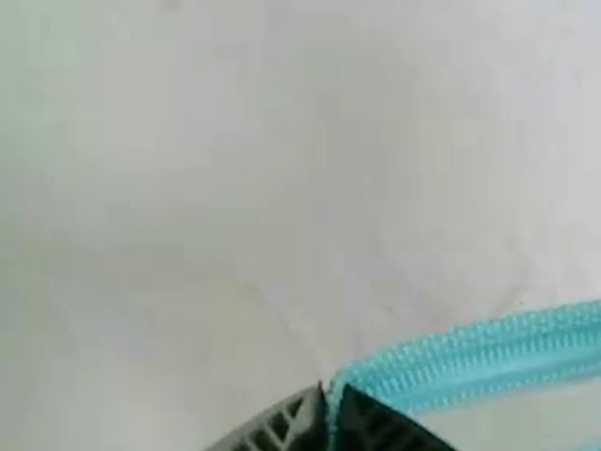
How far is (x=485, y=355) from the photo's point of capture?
0.152 metres

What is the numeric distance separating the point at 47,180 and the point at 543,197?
8.01 inches

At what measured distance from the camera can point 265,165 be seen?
31.3 centimetres

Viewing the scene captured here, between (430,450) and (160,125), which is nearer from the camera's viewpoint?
(430,450)

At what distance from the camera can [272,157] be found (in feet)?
1.027

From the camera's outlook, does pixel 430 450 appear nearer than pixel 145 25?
Yes

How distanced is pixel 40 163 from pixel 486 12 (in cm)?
19.7

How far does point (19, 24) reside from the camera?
1.132ft

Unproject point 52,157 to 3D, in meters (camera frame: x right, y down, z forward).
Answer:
(-0.103, -0.028, 0.328)

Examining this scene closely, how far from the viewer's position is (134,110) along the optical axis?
32.7 centimetres

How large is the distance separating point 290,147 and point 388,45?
0.060 metres

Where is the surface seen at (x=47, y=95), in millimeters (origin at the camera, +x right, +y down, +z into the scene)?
(-107, -55, 335)

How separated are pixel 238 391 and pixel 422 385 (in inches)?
6.08

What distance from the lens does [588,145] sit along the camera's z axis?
29.2 cm

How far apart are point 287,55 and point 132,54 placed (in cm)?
6.7

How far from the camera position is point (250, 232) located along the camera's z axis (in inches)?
12.08

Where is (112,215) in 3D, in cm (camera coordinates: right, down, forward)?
(-7.7, -0.4, 31.8)

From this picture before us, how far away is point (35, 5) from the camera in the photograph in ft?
1.136

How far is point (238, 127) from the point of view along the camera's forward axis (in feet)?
1.045

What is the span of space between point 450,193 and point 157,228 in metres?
0.120
